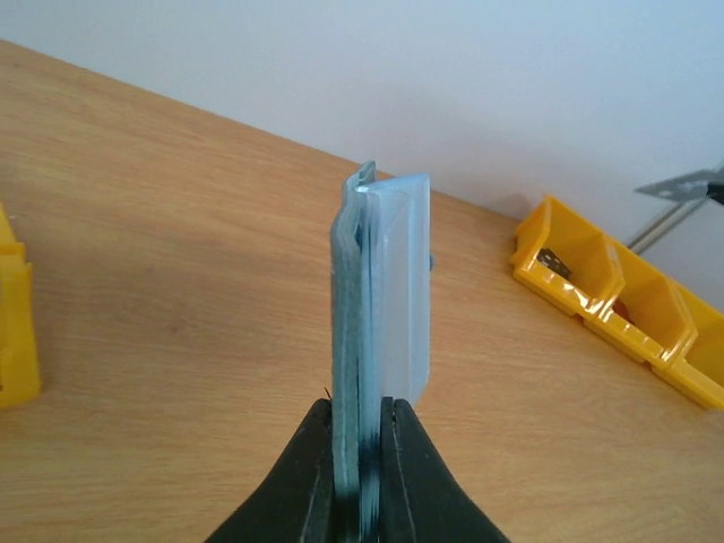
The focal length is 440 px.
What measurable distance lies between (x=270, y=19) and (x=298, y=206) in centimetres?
20.5

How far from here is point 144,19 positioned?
0.459 m

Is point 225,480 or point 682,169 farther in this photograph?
point 682,169

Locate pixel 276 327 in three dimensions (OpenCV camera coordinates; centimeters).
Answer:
(-6.8, 4.9, 36.6)

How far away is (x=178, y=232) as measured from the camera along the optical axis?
0.385 m

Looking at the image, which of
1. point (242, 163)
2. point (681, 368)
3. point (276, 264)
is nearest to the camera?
point (276, 264)

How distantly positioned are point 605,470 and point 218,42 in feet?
1.989

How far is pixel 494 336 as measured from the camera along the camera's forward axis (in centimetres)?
50.2

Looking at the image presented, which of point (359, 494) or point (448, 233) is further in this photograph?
point (448, 233)

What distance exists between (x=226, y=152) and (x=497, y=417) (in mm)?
399

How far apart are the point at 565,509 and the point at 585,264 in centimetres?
39.9

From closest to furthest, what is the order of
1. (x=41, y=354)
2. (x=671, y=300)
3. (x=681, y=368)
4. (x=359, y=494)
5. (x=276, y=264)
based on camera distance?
(x=359, y=494) < (x=41, y=354) < (x=276, y=264) < (x=681, y=368) < (x=671, y=300)

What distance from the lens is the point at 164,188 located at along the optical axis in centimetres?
41.5

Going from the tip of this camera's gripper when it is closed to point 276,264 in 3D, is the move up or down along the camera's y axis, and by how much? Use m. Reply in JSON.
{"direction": "up", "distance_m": 0.038}

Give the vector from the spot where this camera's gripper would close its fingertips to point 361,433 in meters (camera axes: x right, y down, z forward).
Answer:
(0.000, -0.005, -0.018)

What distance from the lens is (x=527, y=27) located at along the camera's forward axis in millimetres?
535

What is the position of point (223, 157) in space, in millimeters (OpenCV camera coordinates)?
(-150, -123, 491)

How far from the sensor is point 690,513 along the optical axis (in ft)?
1.489

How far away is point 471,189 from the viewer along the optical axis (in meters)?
0.707

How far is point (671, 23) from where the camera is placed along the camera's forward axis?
56.3cm

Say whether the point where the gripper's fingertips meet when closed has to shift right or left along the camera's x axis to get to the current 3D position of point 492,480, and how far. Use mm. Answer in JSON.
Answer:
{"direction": "right", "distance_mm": 110}

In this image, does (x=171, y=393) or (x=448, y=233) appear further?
(x=448, y=233)

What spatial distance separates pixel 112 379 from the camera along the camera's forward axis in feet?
0.908

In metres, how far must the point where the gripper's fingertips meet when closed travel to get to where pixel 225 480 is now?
0.214

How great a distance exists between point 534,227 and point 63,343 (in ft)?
1.876

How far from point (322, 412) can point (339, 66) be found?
20.47 inches

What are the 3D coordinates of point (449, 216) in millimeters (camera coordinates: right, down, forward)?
(135, -76, 654)
